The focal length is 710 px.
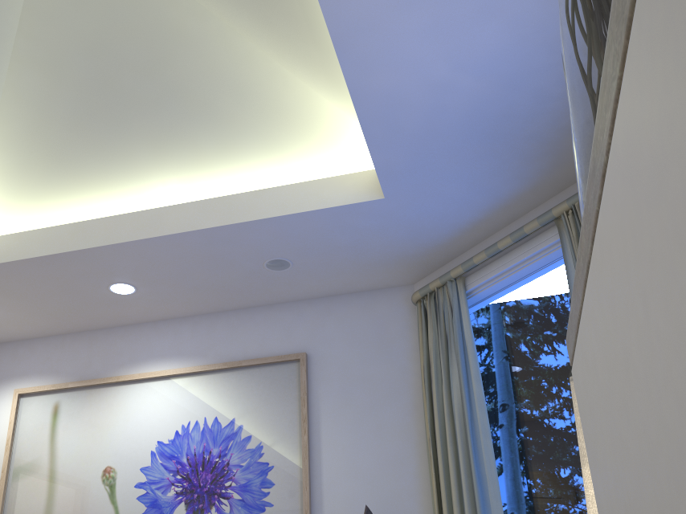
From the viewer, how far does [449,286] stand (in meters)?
3.29

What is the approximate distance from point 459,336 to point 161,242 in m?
1.39

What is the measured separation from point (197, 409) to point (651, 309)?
3493mm

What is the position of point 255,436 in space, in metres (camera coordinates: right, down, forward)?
(-0.43, 0.88, 3.45)

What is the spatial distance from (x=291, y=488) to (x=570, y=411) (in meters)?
1.35

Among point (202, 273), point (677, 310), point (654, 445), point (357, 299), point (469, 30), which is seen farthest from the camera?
point (357, 299)

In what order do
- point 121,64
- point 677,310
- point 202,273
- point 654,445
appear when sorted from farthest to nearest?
point 202,273, point 121,64, point 654,445, point 677,310

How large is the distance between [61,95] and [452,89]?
1.72 meters

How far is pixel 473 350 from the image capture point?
311cm

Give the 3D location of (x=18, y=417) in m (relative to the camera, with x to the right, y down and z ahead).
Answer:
(-1.78, 0.87, 3.81)

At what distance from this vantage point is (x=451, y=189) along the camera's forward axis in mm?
2893

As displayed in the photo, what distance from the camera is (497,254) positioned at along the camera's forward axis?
10.1 ft

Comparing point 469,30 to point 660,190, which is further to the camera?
point 469,30

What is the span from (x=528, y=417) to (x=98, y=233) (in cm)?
203

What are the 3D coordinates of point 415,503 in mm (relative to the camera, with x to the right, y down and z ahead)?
(328, 1108, 3140)

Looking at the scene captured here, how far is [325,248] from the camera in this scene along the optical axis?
10.7ft

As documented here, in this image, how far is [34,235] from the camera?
327cm

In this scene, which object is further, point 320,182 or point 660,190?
point 320,182

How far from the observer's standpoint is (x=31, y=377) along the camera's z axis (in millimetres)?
3922

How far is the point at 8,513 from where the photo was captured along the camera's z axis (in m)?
3.57

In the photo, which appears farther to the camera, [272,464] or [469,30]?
[272,464]

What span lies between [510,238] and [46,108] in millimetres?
2064

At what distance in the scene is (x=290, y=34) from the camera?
8.90 ft
